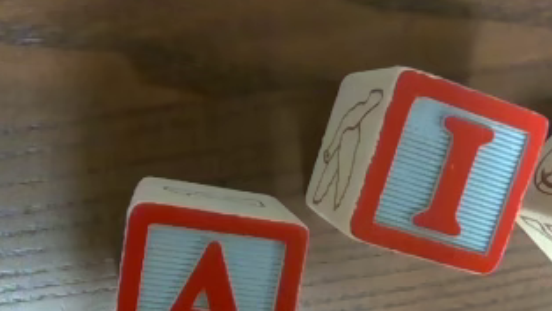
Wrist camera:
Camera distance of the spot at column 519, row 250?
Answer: Somewhere near 135mm.
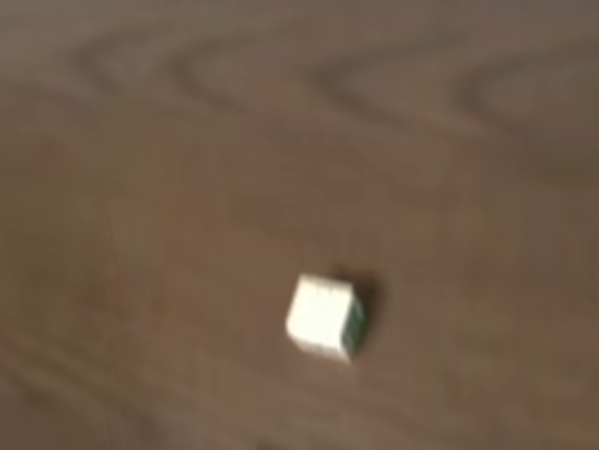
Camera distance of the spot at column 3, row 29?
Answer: Somewhere near 625mm.
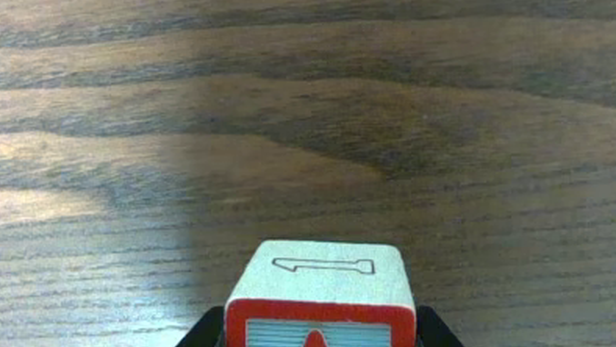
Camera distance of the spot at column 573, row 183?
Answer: Somewhere near 100mm.
